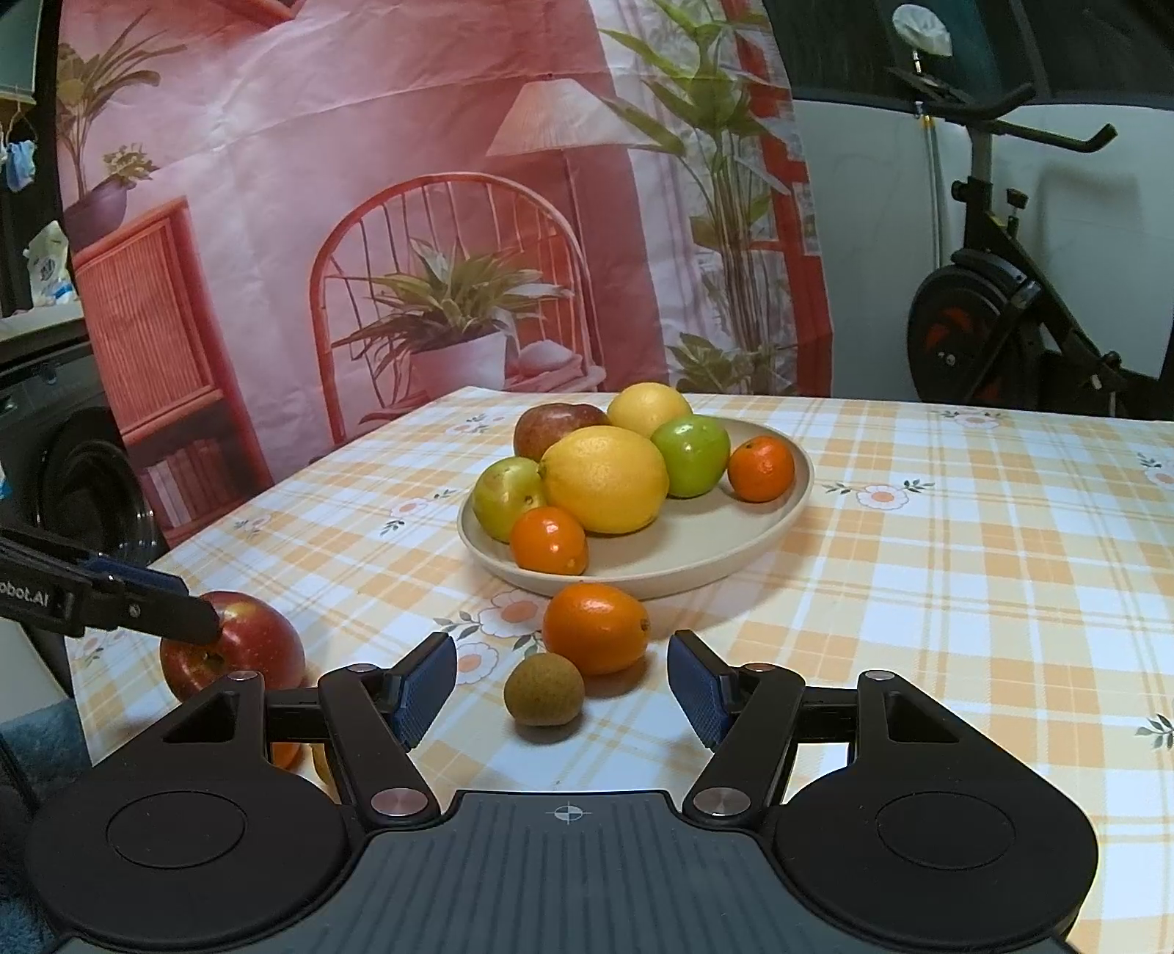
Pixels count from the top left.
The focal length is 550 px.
Moving the large dark-red apple at (258,641) which way, left or right, would make it less off-centre in the picture?
[A] left
[B] right
=> B
Someone named the side of the dark red apple at (544,425) that the large dark-red apple at (258,641) is on and got it right. Which side did they name, right or left?
[A] left
[B] right
=> A
